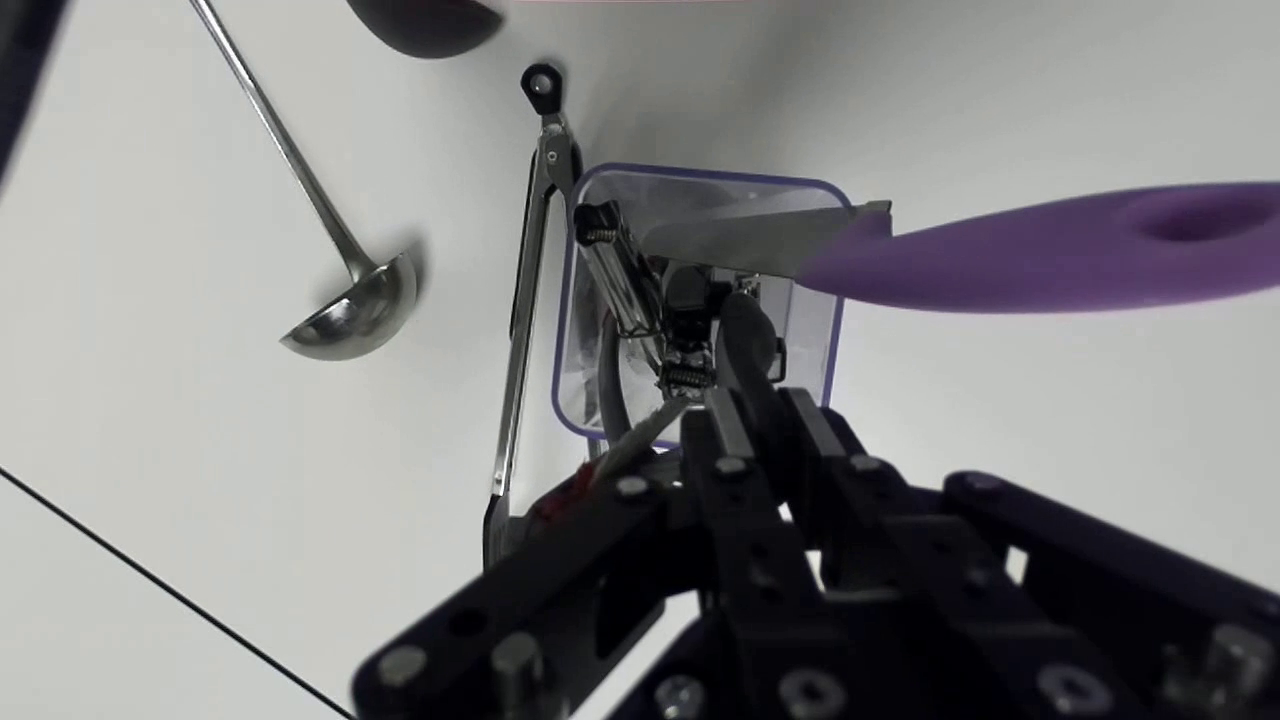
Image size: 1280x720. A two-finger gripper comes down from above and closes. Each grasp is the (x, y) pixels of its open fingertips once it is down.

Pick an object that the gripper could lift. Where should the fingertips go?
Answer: [[335, 276], [400, 374]]

